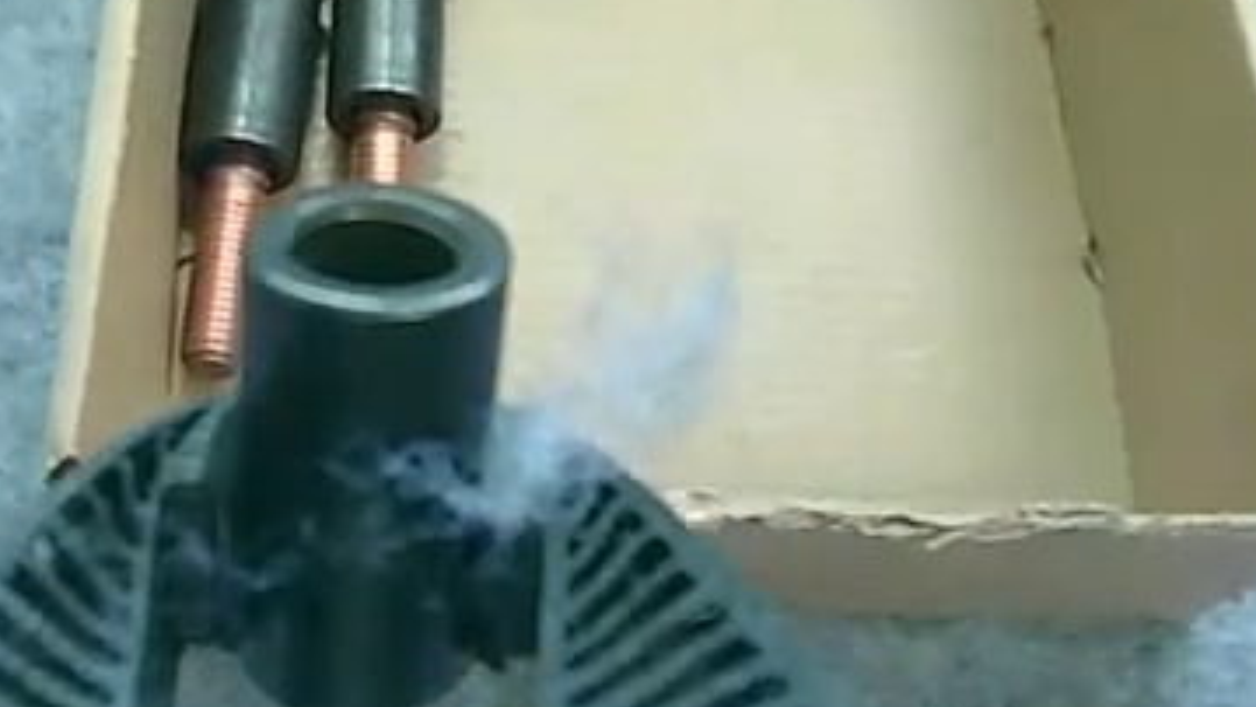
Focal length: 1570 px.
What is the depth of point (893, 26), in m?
0.267
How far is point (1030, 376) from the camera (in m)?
0.236
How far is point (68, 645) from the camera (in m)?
0.097
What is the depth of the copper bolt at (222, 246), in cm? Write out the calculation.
Actual span ≈ 3.2 cm
Opposite edges: (196, 371), (240, 162)
Apparent span = √((240 - 196)² + (371 - 162)²) = 214 px
Depth = focal length × actual span / apparent span = 1570 × 3.2 / 214 = 23.5 cm
